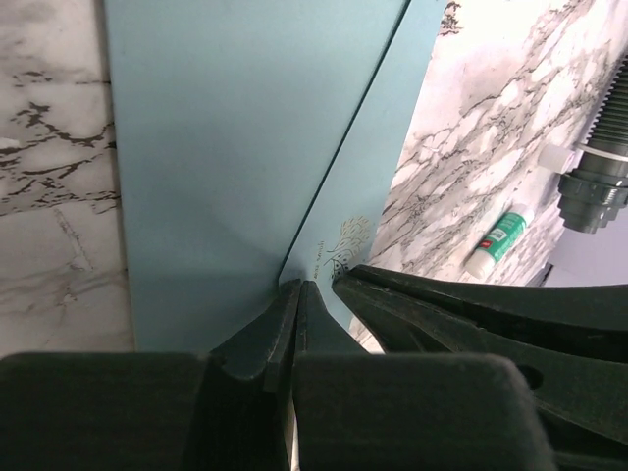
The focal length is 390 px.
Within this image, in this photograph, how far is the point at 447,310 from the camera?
147 mm

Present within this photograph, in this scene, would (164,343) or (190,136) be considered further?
(164,343)

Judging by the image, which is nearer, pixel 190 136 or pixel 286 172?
pixel 190 136

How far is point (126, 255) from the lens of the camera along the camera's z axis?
9.5 cm

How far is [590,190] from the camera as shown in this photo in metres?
0.371

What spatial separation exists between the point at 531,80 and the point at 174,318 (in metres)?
0.235

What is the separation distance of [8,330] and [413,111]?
5.66 inches

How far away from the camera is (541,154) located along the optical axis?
0.319 meters

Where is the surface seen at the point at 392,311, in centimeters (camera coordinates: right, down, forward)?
(2.9, 2.8, 14.8)

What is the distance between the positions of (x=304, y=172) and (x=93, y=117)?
0.063 m

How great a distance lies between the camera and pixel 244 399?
0.151 feet

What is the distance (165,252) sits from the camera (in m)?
0.102

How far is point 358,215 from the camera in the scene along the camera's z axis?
0.520 feet

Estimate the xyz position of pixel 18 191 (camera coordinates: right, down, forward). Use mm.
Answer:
(-57, -9, 72)

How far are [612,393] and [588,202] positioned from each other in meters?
0.343

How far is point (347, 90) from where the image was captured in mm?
120

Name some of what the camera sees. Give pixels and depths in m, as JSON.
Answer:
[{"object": "marble table", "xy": [49, 196], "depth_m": 0.077}]
